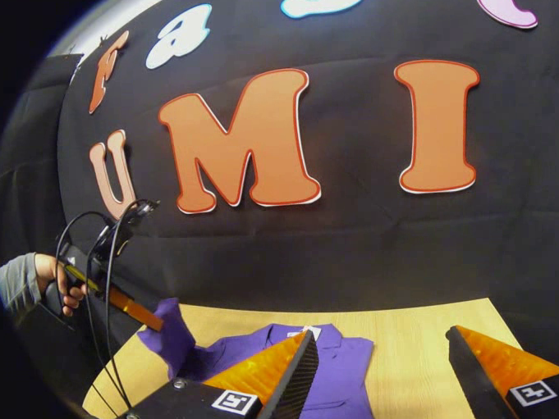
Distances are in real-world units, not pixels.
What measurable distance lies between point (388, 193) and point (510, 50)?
45.5 cm

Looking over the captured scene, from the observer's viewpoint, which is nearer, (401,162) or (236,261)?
(401,162)

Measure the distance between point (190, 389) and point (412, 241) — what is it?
0.56 metres

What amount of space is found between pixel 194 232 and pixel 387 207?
479 mm

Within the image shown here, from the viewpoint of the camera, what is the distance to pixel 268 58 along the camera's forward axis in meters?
0.44

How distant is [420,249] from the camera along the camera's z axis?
530 mm

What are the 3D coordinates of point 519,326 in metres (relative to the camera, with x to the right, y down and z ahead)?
(0.701, 0.423, 0.487)

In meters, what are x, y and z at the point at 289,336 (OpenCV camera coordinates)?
(0.003, 0.370, 0.623)

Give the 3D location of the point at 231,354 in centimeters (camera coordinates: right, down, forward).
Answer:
(-15.2, 39.5, 57.1)

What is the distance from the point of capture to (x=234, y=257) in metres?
0.68

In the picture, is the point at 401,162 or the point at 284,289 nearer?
the point at 401,162

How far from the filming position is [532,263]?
16.92 inches

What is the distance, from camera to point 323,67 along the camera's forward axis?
42.3 centimetres

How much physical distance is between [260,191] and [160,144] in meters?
0.30

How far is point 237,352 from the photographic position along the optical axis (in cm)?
57.6

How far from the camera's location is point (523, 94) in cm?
31.6

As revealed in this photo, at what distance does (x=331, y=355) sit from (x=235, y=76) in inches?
27.81

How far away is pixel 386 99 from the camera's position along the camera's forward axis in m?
0.41

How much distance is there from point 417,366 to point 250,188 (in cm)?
55.7

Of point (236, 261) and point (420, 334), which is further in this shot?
point (236, 261)

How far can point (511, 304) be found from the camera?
49.3 centimetres
